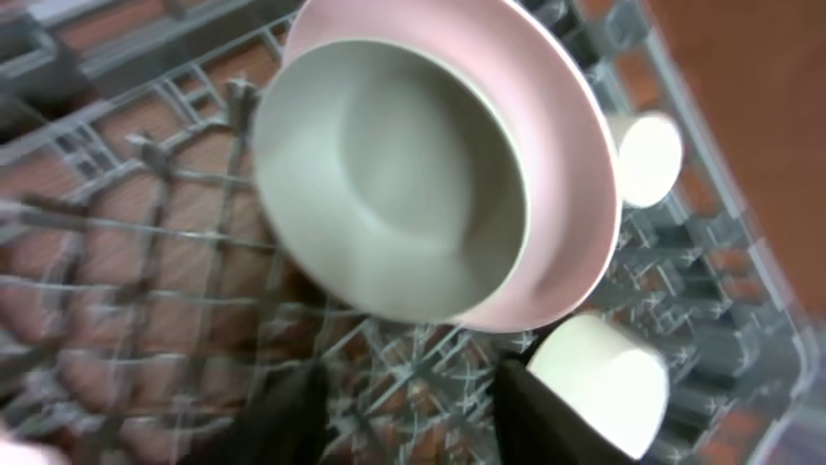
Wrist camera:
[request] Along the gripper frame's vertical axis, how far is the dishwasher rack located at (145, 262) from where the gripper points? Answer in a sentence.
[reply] For the arm to point straight at the dishwasher rack located at (145, 262), its up/down shift in the gripper frame is 5.6 centimetres down.
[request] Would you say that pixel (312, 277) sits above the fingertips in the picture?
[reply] Yes.
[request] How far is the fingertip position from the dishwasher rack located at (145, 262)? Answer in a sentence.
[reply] The gap between the jaw tips and the dishwasher rack is about 23.5 centimetres.
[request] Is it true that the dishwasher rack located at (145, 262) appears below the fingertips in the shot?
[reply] No.
